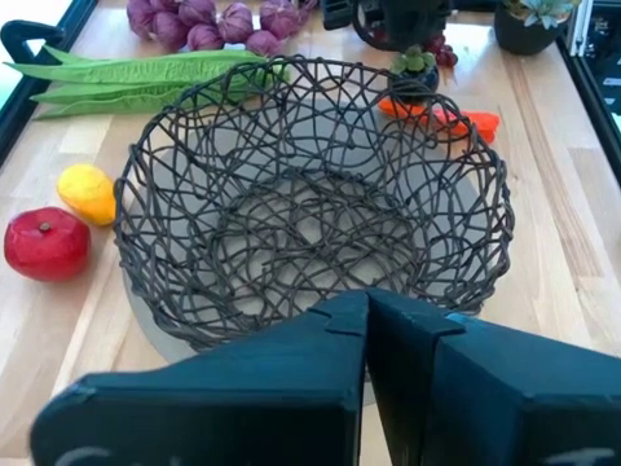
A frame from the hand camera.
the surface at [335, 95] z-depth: 54 cm.
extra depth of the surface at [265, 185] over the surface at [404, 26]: 7 cm.
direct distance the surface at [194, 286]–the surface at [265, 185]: 15 cm.
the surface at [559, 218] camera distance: 46 cm.
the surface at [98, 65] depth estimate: 53 cm.
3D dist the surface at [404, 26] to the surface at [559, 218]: 27 cm.
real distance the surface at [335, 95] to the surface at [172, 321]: 37 cm.
